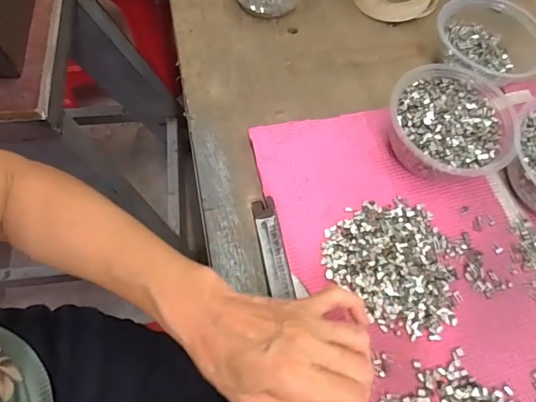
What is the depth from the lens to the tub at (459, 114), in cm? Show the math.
Edge pixels: (389, 124), (516, 124)
Real size across the view ≈ 12.4 cm
Apparent size = 516 - 389 = 127 px
Focal length ≈ 430 px
Distance from the camera = focal length × real size / apparent size = 430 × 12.4 / 127 = 42.0 cm
